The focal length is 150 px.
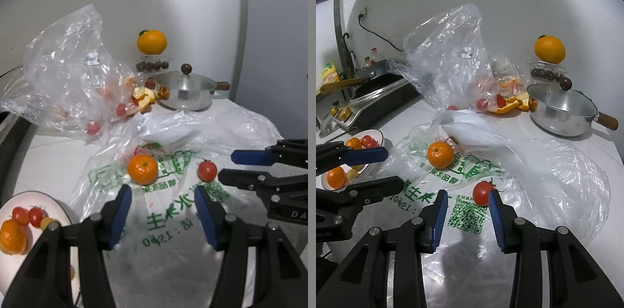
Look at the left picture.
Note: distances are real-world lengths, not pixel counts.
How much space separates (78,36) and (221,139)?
0.32m

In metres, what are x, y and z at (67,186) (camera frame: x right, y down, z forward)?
(-0.133, 0.050, 0.199)

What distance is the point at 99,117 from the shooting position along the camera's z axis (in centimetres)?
27.0

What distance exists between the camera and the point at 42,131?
31.2 centimetres

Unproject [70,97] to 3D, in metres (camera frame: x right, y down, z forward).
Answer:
(-0.159, -0.104, 0.235)

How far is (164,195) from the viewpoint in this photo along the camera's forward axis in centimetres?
19.1

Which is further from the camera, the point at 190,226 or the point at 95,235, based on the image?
the point at 190,226

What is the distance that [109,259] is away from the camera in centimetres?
12.9

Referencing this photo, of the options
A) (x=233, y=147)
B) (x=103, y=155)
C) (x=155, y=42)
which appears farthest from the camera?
(x=155, y=42)

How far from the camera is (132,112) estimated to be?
1.029 feet

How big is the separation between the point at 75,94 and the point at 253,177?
0.30m

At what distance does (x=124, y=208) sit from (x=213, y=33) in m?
0.79

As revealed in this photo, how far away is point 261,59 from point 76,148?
2.077 feet

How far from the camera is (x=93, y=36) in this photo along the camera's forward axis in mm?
214

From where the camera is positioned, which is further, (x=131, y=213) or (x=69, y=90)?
(x=69, y=90)

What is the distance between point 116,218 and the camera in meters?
0.08

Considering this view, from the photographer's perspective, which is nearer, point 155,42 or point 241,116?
point 241,116

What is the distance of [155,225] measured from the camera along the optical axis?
0.530ft

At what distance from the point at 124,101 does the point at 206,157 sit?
20.1cm

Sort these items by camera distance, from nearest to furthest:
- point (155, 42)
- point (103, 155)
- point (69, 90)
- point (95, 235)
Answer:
point (95, 235) → point (103, 155) → point (69, 90) → point (155, 42)

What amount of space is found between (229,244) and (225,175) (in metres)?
0.10

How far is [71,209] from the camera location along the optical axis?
0.16 meters

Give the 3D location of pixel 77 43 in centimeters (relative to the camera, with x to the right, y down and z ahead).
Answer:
(-14.5, -20.3, 19.6)
